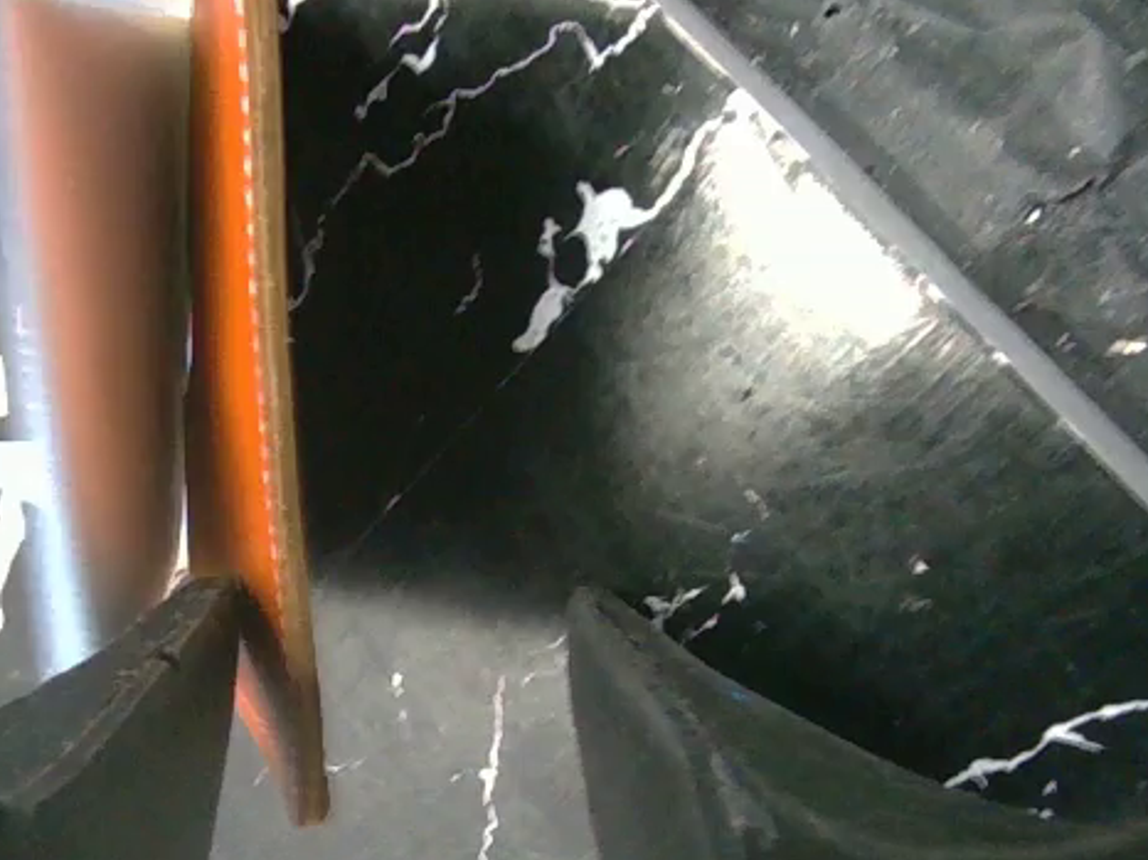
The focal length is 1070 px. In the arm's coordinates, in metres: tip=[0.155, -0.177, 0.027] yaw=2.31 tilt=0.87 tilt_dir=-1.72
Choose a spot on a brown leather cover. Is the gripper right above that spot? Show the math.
Brown leather cover: at (242, 518)
Going straight down, the gripper lands at: (399, 607)
Offset right in the image ≈ -0.009 m
Offset up in the image ≈ 0.017 m
Image right, in the arm's axes = (cos(yaw), sin(yaw)) = (cos(2.31), sin(2.31)) = (-0.674, 0.739)
Image up, in the arm's axes = (-sin(yaw), cos(yaw)) = (-0.739, -0.674)
Move = offset right × image right + offset up × image up = -0.009 × (-0.674, 0.739) + 0.017 × (-0.739, -0.674) = (-0.006, -0.018) m
New position = tip + move = (0.155, -0.177) + (-0.006, -0.018) = (0.149, -0.195) m
Length of the move = √((-0.006)² + (-0.018)²) = 0.019 m
Lined up (within 0.02 m)? 0.019 < 0.02, so yes
